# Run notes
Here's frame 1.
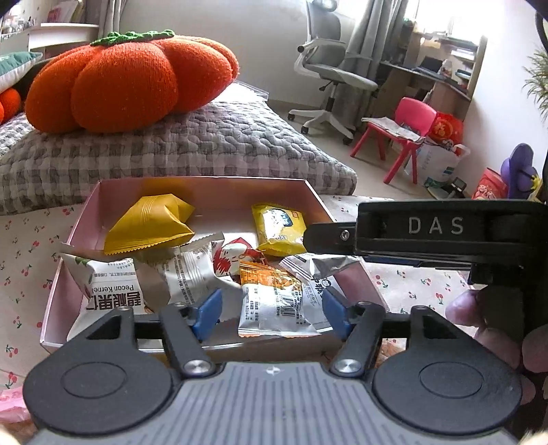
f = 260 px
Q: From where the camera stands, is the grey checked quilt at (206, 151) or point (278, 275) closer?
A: point (278, 275)
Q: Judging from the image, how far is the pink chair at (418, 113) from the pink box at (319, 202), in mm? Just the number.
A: 1456
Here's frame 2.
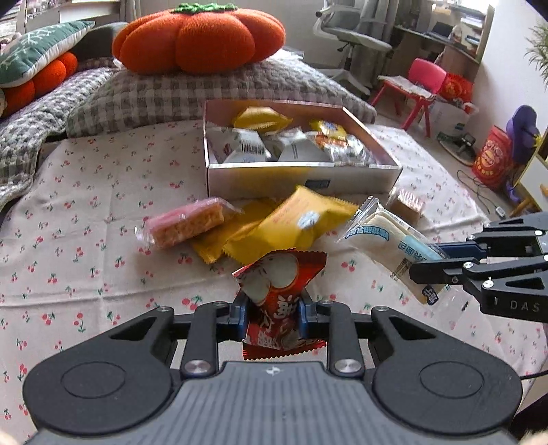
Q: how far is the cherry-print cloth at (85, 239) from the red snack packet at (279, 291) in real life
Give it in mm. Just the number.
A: 231
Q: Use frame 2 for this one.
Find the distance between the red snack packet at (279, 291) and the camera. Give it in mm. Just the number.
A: 123
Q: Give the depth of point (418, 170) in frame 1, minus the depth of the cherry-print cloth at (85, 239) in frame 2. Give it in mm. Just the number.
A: 1158
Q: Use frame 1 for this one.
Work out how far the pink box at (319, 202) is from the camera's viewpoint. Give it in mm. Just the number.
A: 279
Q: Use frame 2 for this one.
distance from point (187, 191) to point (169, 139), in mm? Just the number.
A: 130
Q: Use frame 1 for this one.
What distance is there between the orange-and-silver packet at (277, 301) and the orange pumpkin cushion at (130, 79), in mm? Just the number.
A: 279
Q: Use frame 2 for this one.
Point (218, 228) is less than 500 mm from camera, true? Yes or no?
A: yes
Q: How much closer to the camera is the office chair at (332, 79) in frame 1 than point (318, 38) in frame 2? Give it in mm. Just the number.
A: 390
